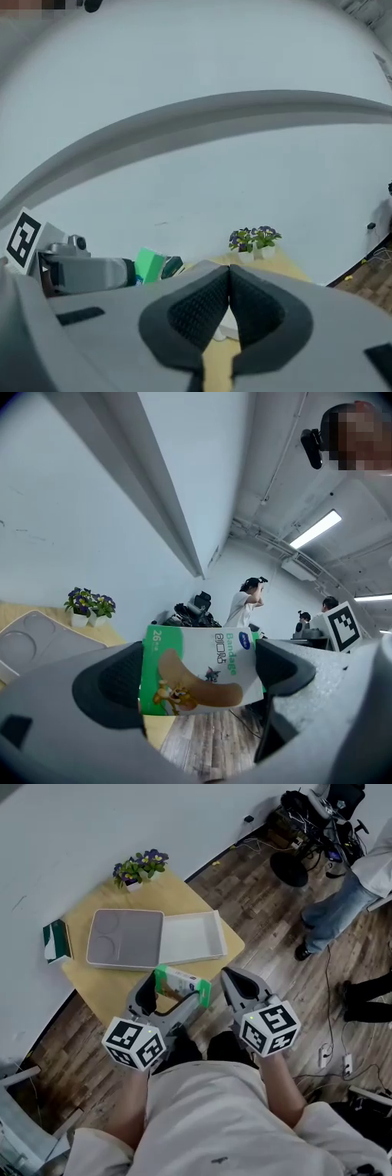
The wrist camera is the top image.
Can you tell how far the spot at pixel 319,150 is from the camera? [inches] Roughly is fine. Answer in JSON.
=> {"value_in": 26}
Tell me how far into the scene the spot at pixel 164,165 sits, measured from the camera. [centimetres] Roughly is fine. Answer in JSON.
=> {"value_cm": 73}
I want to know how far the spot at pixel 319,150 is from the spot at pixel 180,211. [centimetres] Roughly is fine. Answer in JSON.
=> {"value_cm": 92}
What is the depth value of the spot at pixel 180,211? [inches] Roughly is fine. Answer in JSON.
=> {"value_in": 29}
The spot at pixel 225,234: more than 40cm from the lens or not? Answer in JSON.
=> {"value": true}
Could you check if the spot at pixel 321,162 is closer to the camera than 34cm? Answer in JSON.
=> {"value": false}
